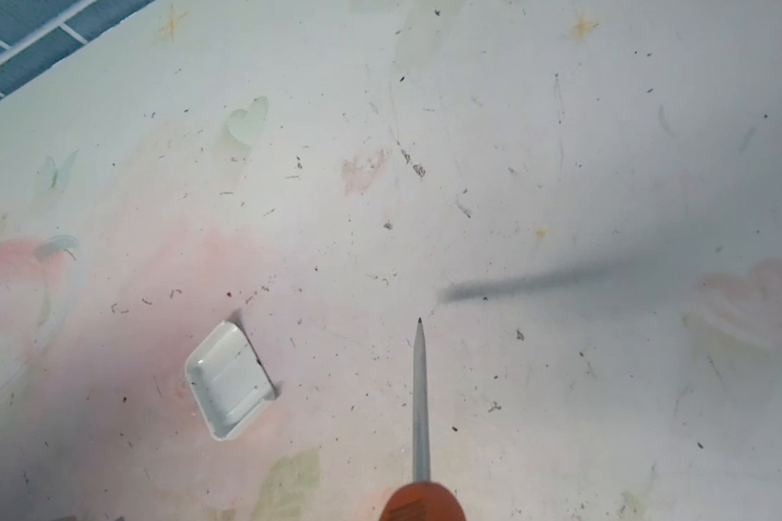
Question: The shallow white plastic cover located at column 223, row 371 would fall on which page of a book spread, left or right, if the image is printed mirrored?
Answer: right

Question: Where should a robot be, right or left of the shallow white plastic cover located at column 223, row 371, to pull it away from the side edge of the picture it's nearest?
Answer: right

